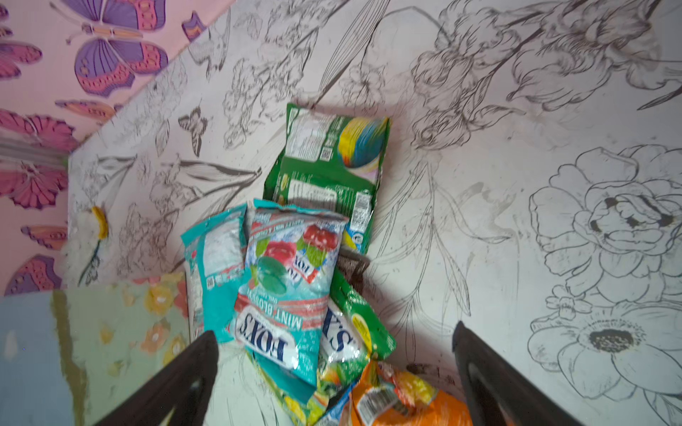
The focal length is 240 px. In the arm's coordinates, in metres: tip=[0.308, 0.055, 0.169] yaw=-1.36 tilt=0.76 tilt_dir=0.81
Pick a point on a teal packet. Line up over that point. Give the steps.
Teal packet: pixel (295, 235)
Where the gripper would land: (409, 283)
Gap right in the picture ~ -0.096 m
Gap up in the picture ~ 0.043 m
Picture right, in the arm's axes = (cos(yaw), sin(yaw)) = (cos(-1.36), sin(-1.36)) = (0.209, -0.978)
Picture up, in the arm's axes = (-sin(yaw), cos(yaw)) = (0.978, 0.209)
Move = gap right * picture right + gap up * picture up = -0.096 * (0.209, -0.978) + 0.043 * (0.978, 0.209) = (0.022, 0.103) m
Goal = tip + move = (0.308, 0.055) + (0.022, 0.103) = (0.330, 0.158) m
Distance to move = sqrt(0.022**2 + 0.103**2) = 0.105 m
Lined up before moving (within 0.02 m)? 0.105 >= 0.02, so no
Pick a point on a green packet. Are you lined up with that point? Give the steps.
Green packet: pixel (325, 173)
Where the gripper would land: (409, 283)
Gap right in the picture ~ -0.072 m
Gap up in the picture ~ 0.103 m
Picture right, in the arm's axes = (cos(yaw), sin(yaw)) = (cos(-1.36), sin(-1.36)) = (0.209, -0.978)
Picture up, in the arm's axes = (-sin(yaw), cos(yaw)) = (0.978, 0.209)
Move = gap right * picture right + gap up * picture up = -0.072 * (0.209, -0.978) + 0.103 * (0.978, 0.209) = (0.086, 0.092) m
Goal = tip + move = (0.308, 0.055) + (0.086, 0.092) = (0.394, 0.147) m
Distance to move = sqrt(0.086**2 + 0.092**2) = 0.126 m
Lined up (within 0.02 m)? 0.126 >= 0.02, so no
